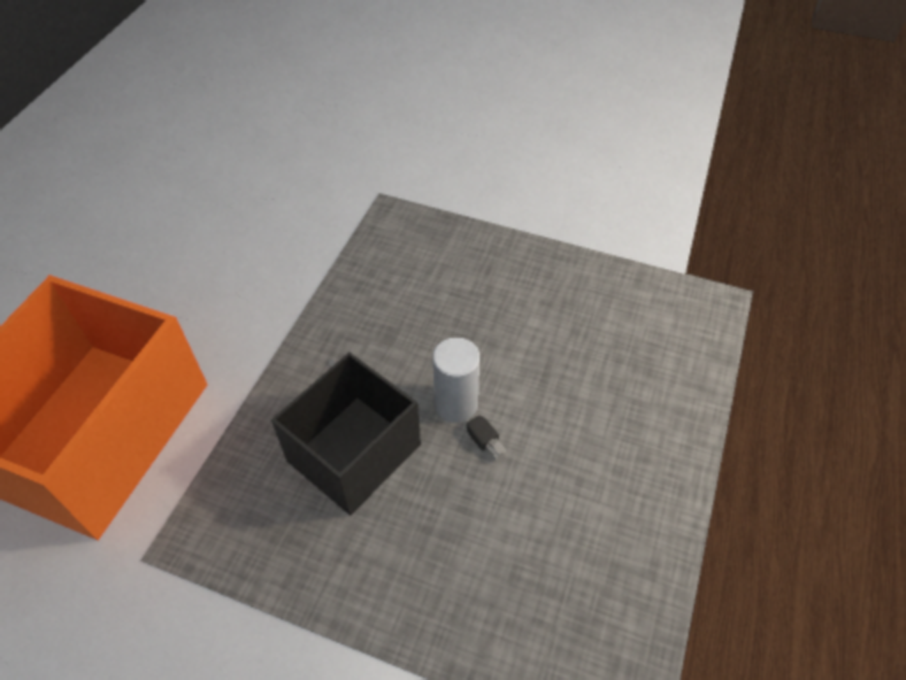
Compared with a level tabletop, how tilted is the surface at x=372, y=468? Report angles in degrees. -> about 90 deg
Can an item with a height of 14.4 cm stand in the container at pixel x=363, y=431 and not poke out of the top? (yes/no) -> no
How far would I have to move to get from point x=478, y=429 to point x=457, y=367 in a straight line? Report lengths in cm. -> about 6.8 cm
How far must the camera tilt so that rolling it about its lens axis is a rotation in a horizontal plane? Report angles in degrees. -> about 37 deg
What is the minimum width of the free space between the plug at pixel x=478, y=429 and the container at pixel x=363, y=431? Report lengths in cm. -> about 4.2 cm
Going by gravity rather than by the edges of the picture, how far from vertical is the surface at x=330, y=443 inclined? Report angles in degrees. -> about 90 deg
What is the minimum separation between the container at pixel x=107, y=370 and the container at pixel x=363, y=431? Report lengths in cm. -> about 10.6 cm
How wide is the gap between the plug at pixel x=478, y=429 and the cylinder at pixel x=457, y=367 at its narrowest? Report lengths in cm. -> about 0.7 cm
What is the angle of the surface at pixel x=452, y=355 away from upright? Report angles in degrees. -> about 90 deg
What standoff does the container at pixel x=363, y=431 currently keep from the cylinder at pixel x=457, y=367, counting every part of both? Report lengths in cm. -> about 3.1 cm
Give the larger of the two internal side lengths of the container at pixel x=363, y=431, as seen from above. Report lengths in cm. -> about 8.1 cm
